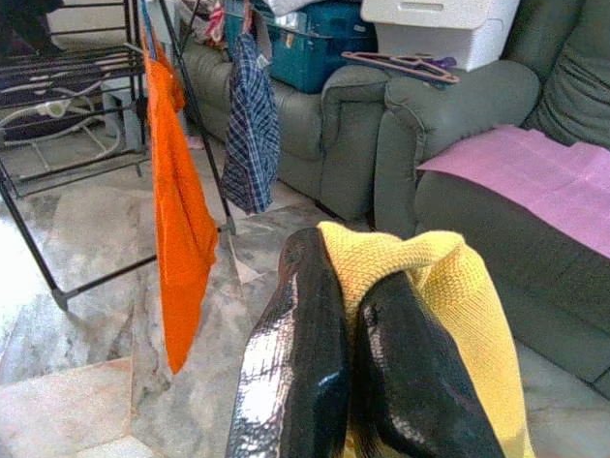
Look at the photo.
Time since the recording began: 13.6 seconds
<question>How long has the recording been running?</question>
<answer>13.6 seconds</answer>
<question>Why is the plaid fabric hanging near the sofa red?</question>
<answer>The plaid fabric isn't red; it is mostly dark blue.</answer>
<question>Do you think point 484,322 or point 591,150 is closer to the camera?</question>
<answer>point 484,322</answer>
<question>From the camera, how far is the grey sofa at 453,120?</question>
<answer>approximately 102.9 cm</answer>
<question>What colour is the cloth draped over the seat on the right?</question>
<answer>Pink</answer>
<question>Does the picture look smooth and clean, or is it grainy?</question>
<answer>It looks rather grainy, with visible noise across the floor and furniture.</answer>
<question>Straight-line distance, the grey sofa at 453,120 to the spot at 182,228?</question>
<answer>approximately 74.5 cm</answer>
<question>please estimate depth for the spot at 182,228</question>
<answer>approximately 71.6 cm</answer>
